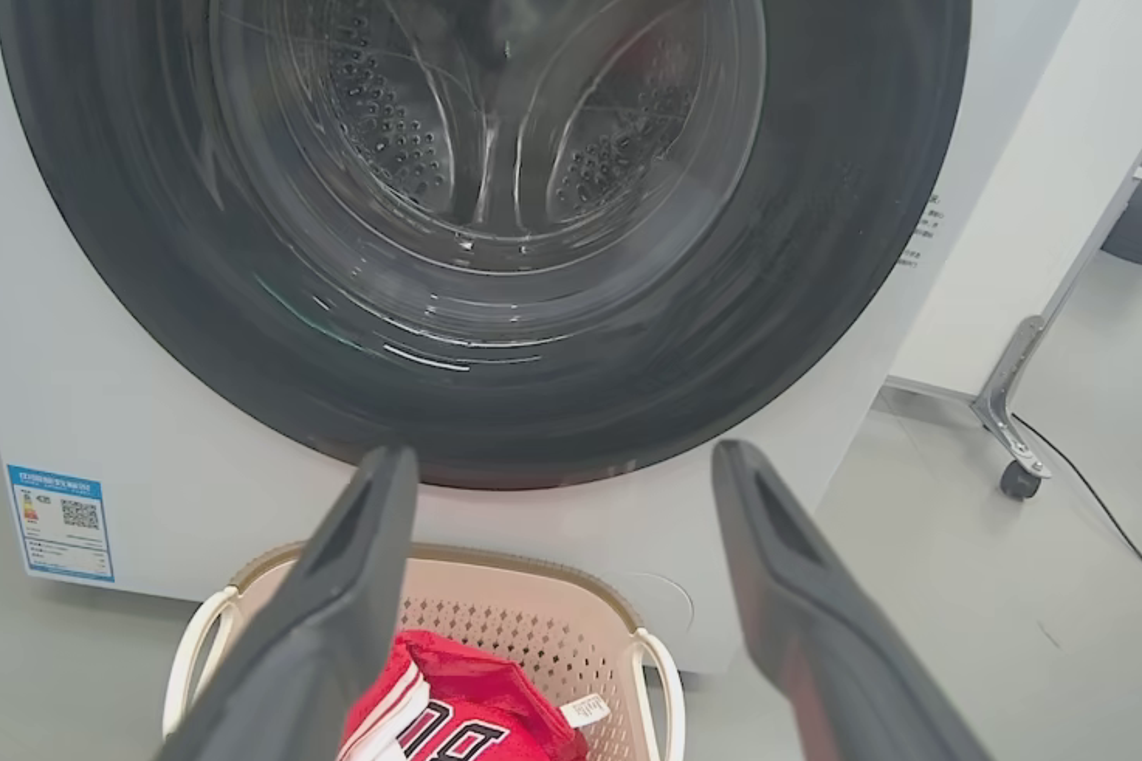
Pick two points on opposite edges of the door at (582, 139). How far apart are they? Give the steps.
Physical size ≈ 44.0 cm
Edge pixels: (27, 139), (949, 139)
Size in the image = 949 − 27 = 922 px
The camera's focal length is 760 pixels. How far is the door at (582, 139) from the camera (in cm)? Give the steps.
Depth = focal length × physical size ÷ size in the image = 760 × 44.0 ÷ 922 = 36.3 cm
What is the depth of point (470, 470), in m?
0.468
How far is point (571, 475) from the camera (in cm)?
47.2
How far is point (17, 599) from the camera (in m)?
0.567
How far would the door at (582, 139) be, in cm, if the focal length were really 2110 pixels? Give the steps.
Depth = focal length × physical size ÷ size in the image = 2110 × 44.0 ÷ 922 = 100.7 cm
